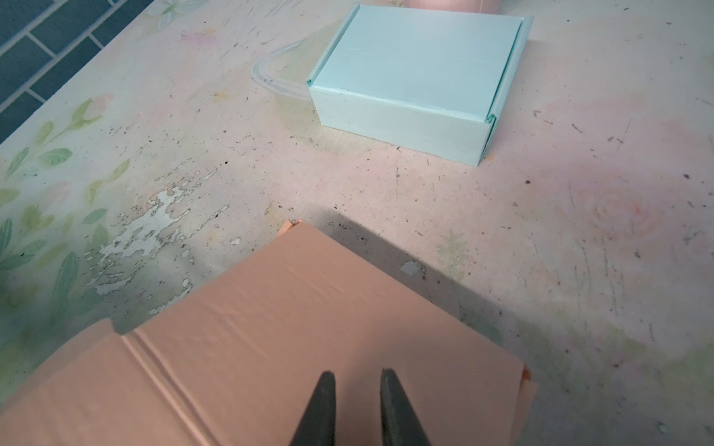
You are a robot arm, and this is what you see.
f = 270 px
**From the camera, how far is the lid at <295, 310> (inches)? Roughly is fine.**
It's about 5 inches away.

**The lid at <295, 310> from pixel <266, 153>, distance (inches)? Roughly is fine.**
Close to 7 inches.

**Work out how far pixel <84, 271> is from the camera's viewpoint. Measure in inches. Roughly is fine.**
Close to 10 inches.

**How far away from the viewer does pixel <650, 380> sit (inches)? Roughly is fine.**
Depth: 6 inches.

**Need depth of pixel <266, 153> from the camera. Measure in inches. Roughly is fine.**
Roughly 11 inches.

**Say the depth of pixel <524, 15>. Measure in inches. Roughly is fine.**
11 inches, roughly.

